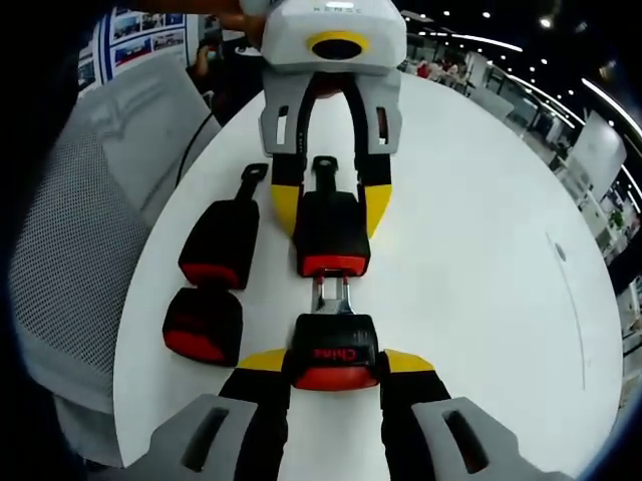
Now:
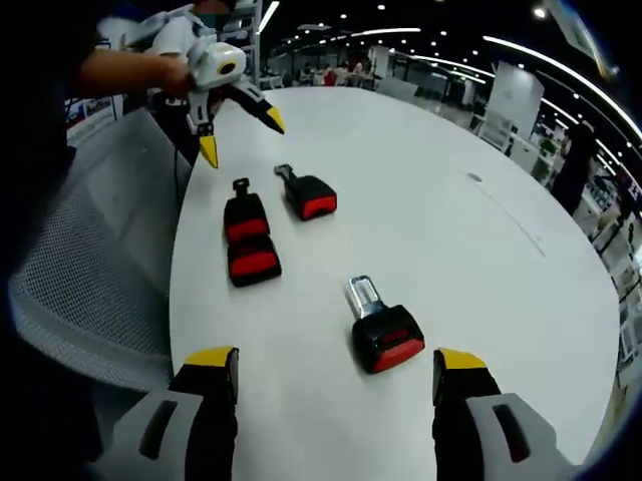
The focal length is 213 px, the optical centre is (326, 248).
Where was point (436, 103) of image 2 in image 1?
[522, 130]
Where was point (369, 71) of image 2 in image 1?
[464, 76]
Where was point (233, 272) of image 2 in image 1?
[168, 341]
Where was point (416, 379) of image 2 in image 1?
out of view
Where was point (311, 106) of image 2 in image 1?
hidden
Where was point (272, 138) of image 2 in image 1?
[328, 117]
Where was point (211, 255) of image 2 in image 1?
[171, 282]
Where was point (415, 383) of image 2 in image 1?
out of view
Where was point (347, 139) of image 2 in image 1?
[425, 145]
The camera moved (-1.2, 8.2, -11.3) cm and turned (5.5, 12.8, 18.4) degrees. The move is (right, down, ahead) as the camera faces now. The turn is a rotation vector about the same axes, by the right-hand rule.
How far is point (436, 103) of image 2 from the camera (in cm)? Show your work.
Match in image 1: (522, 130)
Lens distortion: too large to triangulate
Estimated depth ~ 382.3 cm
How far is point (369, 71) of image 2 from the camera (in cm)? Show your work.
Match in image 1: (464, 76)
Lens distortion: too large to triangulate
Estimated depth ~ 384.1 cm
